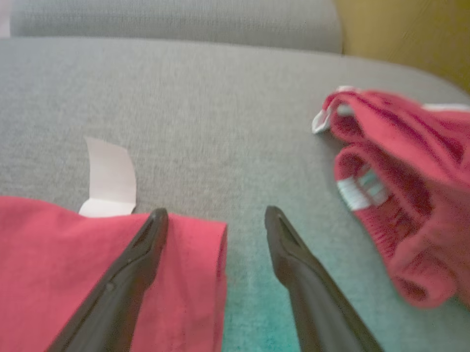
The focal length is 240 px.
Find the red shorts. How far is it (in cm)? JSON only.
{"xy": [437, 195], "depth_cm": 8.7}
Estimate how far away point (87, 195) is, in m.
0.130
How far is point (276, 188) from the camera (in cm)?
14.3
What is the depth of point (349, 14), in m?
0.390
